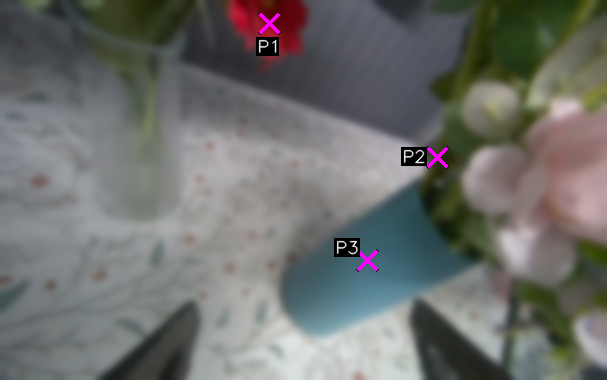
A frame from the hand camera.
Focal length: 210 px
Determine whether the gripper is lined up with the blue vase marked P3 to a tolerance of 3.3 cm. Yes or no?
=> No.
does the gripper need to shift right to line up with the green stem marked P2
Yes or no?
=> Yes.
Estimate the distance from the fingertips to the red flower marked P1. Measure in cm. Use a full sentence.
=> The gap from the gripper tips to the red flower marked P1 is around 15.1 cm.
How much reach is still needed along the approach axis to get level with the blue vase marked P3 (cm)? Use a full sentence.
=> The along-axis distance from the fingertips to the blue vase marked P3 works out to 7.4 cm.
